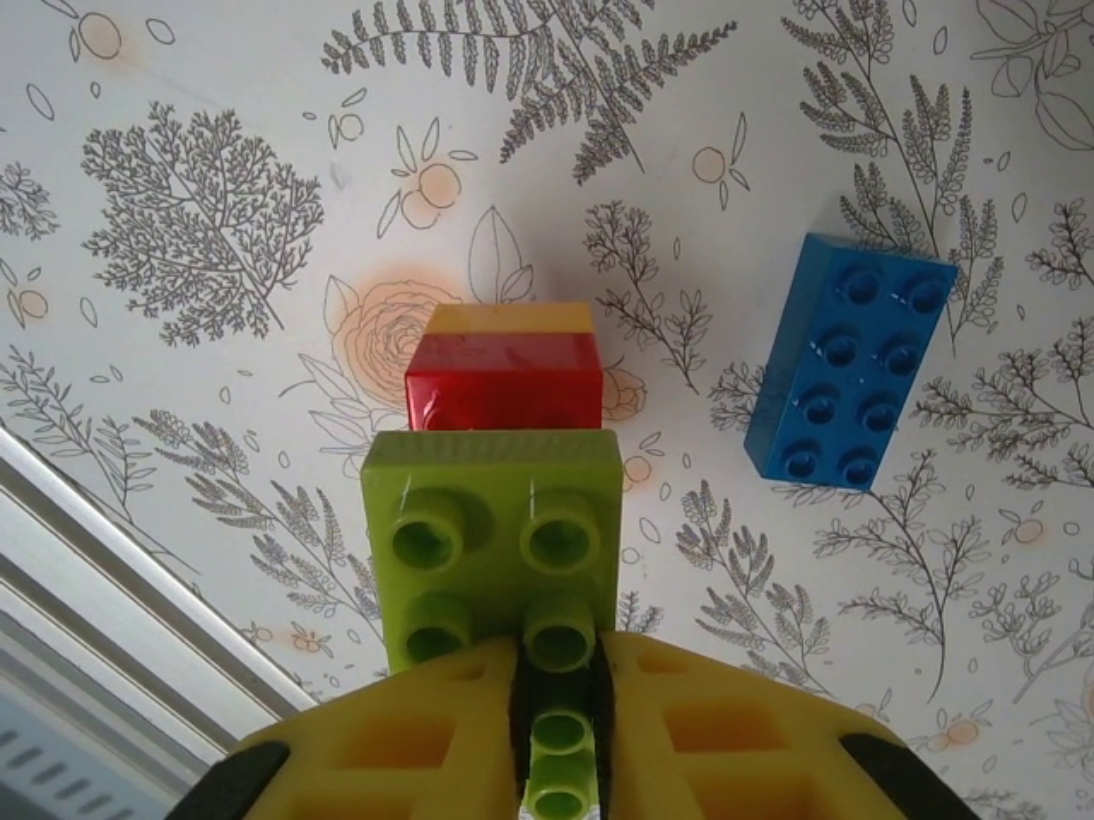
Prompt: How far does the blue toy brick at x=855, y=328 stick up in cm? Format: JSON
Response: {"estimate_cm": 2.3}

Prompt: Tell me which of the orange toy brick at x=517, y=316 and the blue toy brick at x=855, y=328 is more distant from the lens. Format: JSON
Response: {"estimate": "blue toy brick"}

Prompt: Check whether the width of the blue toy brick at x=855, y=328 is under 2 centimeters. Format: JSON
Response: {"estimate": false}

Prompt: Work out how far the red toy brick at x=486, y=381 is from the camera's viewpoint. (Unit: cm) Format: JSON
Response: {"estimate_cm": 10.8}

